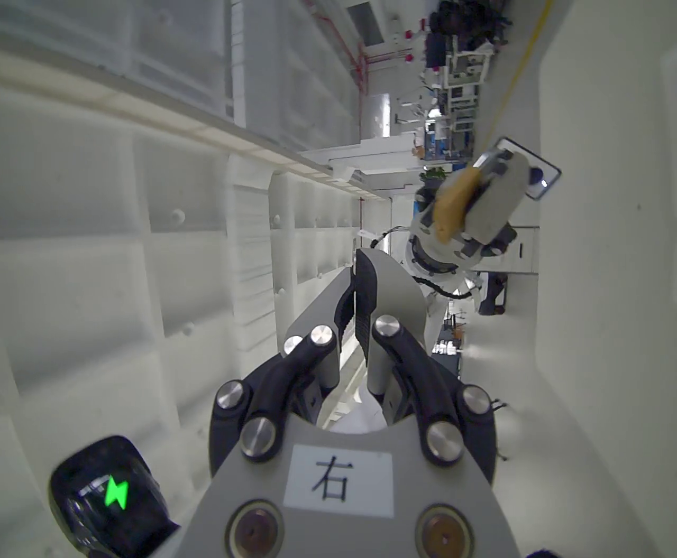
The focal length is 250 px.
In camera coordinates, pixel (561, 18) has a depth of 5.4 ft.
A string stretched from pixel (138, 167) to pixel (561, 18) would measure 12.1 ft.
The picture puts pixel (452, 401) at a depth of 0.2 ft.
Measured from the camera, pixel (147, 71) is 7.5 ft away.
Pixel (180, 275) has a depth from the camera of 9.1 ft.
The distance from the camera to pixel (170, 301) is 8.9 ft.
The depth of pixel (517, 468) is 8.1 ft.
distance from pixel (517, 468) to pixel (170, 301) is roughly 13.4 ft
